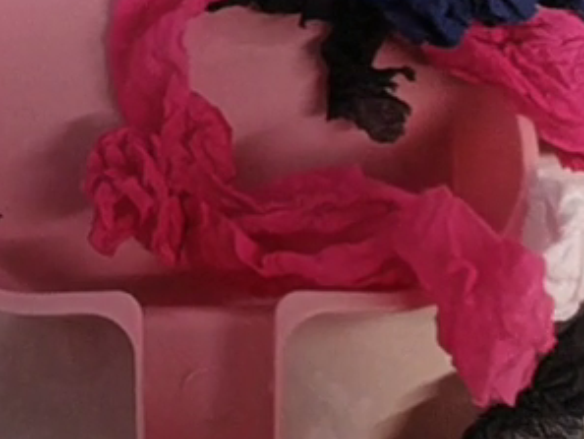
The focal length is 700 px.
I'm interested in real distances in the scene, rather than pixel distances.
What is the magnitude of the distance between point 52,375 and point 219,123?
0.07 m

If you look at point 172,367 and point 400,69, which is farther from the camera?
point 400,69

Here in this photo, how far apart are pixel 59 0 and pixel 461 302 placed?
0.13 m

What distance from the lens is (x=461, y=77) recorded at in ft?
0.49

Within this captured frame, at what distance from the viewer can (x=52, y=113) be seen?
160mm

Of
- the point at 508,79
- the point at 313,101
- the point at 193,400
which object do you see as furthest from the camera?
the point at 313,101

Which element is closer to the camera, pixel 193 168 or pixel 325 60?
pixel 193 168

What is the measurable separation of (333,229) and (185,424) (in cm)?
4.5

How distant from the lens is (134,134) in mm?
142

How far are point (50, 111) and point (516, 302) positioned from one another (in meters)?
0.12

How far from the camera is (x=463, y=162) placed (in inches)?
6.11

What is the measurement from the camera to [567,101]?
13.4 cm

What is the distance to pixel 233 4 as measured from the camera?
163 millimetres

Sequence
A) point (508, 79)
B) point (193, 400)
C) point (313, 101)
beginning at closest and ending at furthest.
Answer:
point (193, 400) < point (508, 79) < point (313, 101)

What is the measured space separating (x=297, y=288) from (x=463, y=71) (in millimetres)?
61

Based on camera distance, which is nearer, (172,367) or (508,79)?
(172,367)

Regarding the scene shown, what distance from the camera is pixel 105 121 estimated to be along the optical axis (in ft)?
0.53

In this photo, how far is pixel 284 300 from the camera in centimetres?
12.4

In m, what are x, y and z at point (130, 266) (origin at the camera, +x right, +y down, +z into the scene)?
(-0.035, 0.010, 0.150)

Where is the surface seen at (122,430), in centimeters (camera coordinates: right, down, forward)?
(-3.8, 4.7, 14.8)

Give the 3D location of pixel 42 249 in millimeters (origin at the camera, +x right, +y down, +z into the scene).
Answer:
(-57, 6, 151)

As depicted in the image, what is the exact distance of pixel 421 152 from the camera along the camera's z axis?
16.0cm

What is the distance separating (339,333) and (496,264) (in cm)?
6.6
